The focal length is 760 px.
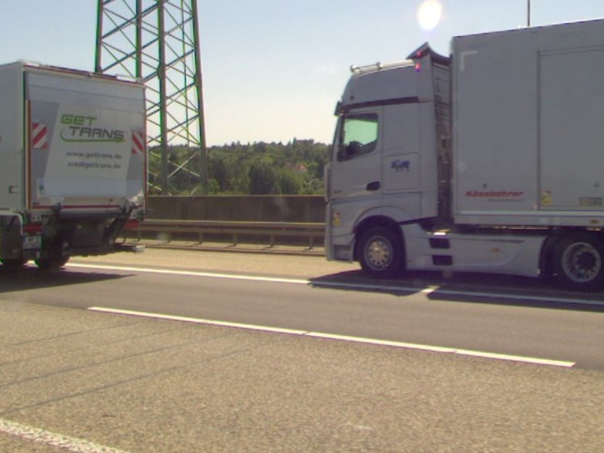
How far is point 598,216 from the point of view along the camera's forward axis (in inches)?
431

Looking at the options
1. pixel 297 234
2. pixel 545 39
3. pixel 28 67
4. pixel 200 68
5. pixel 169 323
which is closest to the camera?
pixel 169 323

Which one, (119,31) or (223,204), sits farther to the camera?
(119,31)

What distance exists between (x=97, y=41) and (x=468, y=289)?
53.1m

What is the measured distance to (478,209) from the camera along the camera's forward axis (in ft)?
40.3

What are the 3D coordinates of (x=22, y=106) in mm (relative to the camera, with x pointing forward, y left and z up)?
(13233, 4603, 1942)

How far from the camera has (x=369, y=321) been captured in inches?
358

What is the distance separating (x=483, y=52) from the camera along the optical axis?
12.1 metres

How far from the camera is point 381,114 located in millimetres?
13461

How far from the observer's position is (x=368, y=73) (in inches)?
538

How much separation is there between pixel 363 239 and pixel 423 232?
1.27 meters

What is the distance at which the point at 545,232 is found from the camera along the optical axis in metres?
12.1

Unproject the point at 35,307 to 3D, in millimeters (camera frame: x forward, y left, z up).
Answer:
(10838, 3549, -1034)

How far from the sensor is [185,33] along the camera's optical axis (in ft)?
198

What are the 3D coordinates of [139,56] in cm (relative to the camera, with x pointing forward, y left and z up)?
(6478, 1332, 1370)

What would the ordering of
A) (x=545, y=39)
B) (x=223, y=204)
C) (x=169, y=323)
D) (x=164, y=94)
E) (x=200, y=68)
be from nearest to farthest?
1. (x=169, y=323)
2. (x=545, y=39)
3. (x=223, y=204)
4. (x=164, y=94)
5. (x=200, y=68)

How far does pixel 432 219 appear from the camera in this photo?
1284 centimetres

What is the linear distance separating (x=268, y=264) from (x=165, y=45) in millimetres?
44362

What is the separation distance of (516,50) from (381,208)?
355cm

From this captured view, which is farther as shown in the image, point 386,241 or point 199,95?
point 199,95

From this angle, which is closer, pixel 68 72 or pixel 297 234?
pixel 68 72

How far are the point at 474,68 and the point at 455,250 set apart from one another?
2.94 metres

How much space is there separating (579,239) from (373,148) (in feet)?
13.4
